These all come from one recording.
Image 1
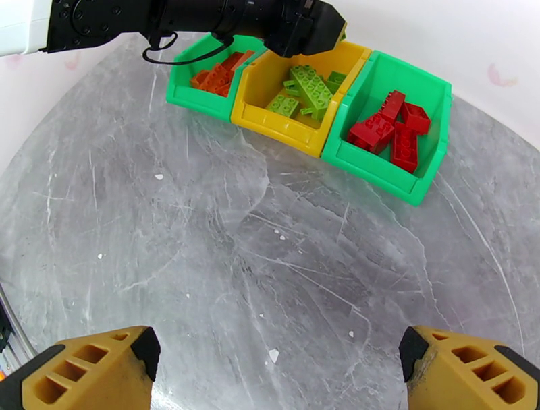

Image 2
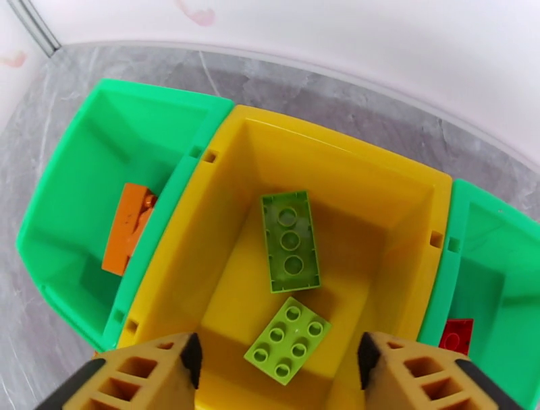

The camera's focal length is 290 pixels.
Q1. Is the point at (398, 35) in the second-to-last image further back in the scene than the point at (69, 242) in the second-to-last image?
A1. Yes

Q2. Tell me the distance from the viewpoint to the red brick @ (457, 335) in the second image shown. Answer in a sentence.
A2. The distance between the lens and the red brick @ (457, 335) in the second image shown is 14.1 cm.

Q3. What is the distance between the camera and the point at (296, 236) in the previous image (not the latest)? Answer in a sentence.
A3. From where the picture was taken, the point at (296, 236) in the previous image (not the latest) is about 29.5 cm away.

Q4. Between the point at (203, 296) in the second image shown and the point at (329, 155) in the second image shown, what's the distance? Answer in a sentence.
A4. The direct distance between the point at (203, 296) in the second image shown and the point at (329, 155) in the second image shown works out to 11.4 cm.

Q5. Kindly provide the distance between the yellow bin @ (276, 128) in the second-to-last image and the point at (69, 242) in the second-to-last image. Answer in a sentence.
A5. The actual distance between the yellow bin @ (276, 128) in the second-to-last image and the point at (69, 242) in the second-to-last image is close to 31.1 cm.

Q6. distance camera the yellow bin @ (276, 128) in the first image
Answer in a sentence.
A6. The camera sees the yellow bin @ (276, 128) in the first image at a depth of 31.5 cm.

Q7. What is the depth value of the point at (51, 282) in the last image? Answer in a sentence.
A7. Judging by eye, the point at (51, 282) in the last image is 15.9 cm from the camera.

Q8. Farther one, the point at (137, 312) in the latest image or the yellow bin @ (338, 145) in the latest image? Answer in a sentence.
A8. Checking the point at (137, 312) in the latest image against the yellow bin @ (338, 145) in the latest image, the farther from the camera turns out to be the yellow bin @ (338, 145) in the latest image.

